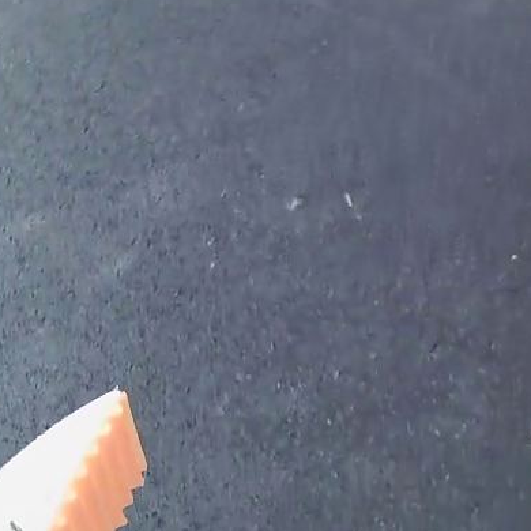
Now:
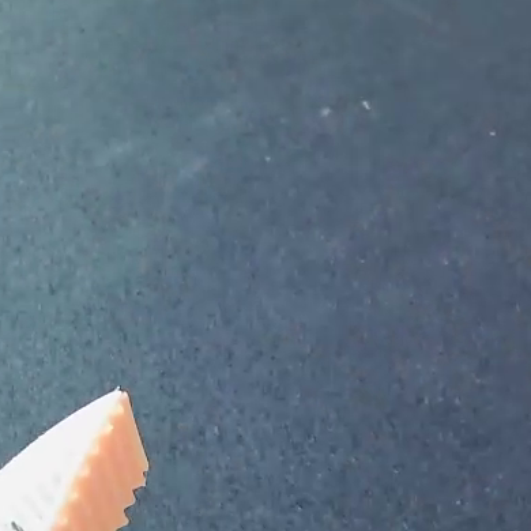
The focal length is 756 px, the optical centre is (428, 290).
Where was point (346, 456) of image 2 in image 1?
out of view
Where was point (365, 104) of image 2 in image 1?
[347, 197]
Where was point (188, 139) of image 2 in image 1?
[113, 221]
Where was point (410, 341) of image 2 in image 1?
out of view
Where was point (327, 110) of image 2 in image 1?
[295, 202]
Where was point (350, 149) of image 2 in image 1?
[322, 263]
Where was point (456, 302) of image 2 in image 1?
[448, 494]
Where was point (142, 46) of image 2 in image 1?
[66, 75]
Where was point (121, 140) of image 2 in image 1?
[32, 210]
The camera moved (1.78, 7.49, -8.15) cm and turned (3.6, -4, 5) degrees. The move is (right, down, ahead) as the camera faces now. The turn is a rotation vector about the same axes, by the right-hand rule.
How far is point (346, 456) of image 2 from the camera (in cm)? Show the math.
Same point in image 1: out of view, so can't triangulate
Depth ≈ 29.3 cm
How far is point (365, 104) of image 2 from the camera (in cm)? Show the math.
Same point in image 1: (347, 197)
Lens distortion: too large to triangulate
Depth ≈ 35.1 cm
